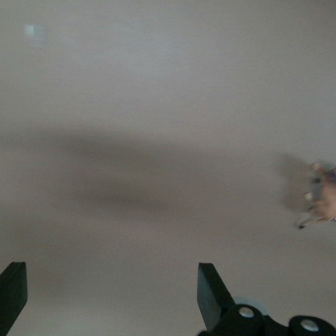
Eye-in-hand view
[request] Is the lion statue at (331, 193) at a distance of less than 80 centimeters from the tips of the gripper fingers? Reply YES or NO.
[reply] YES.
